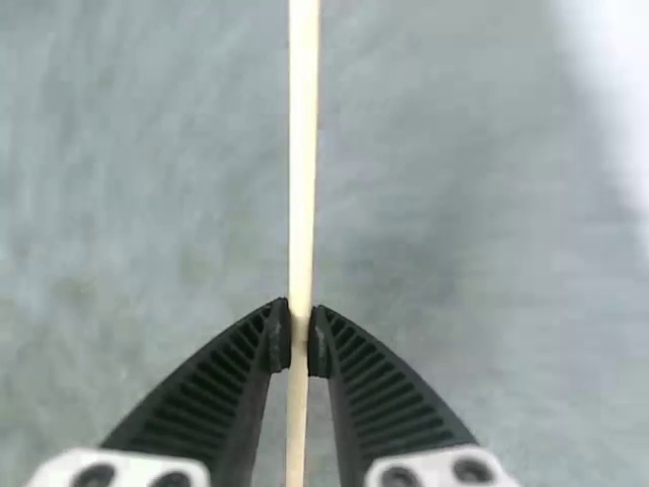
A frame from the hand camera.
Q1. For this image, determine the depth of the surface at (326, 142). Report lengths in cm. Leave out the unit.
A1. 23

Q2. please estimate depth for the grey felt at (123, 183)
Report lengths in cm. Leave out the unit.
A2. 20

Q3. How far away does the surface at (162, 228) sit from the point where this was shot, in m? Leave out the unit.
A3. 0.21

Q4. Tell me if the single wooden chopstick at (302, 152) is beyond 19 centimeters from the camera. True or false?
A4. false

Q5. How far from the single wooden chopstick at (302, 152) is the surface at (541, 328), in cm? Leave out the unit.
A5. 26

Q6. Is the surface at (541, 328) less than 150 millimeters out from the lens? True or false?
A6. false

